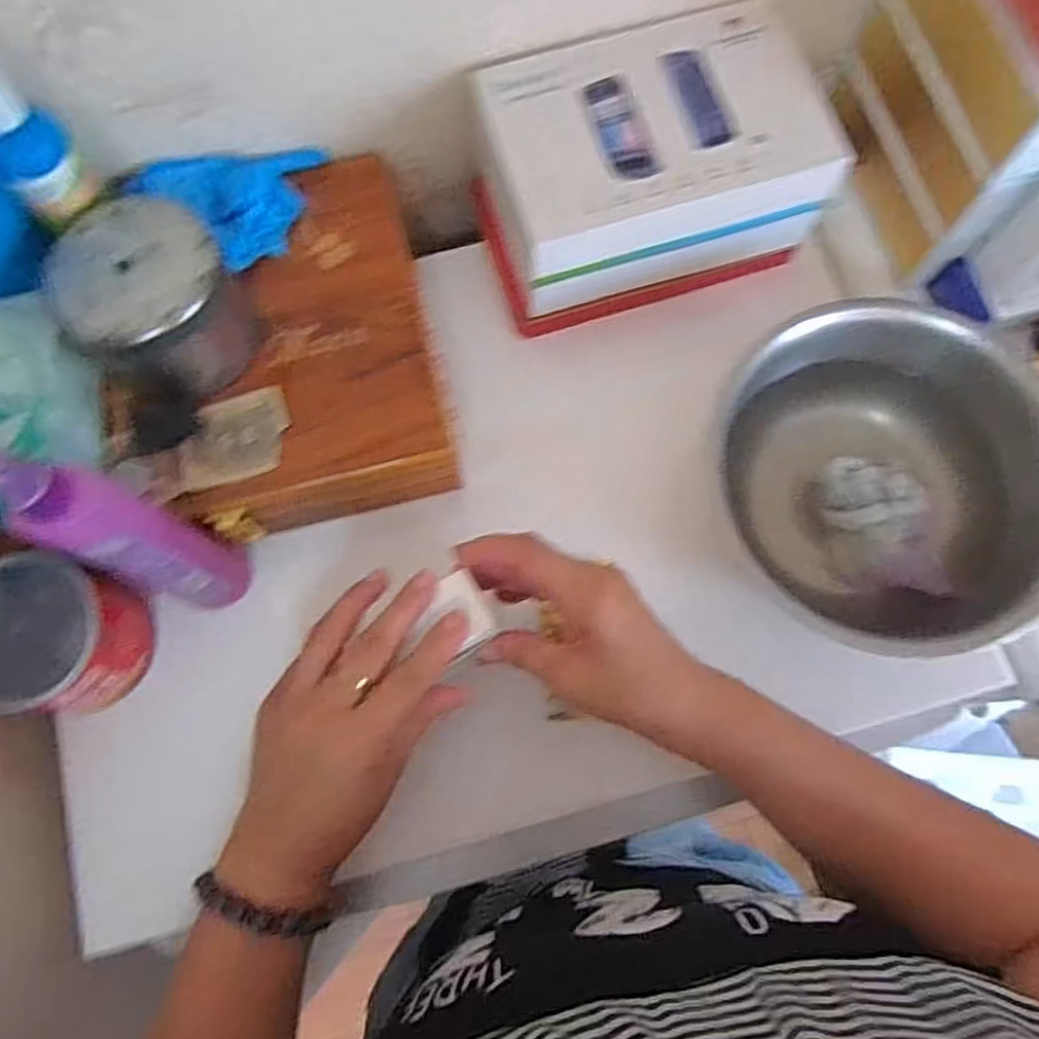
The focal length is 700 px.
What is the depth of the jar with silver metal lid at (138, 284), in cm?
38.8
